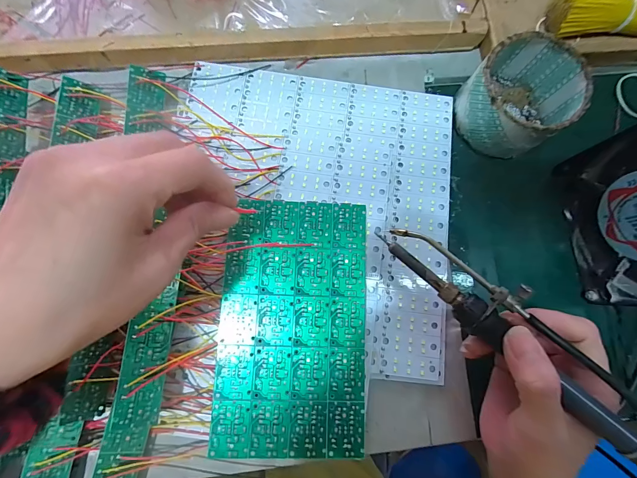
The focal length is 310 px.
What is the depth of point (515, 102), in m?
0.22
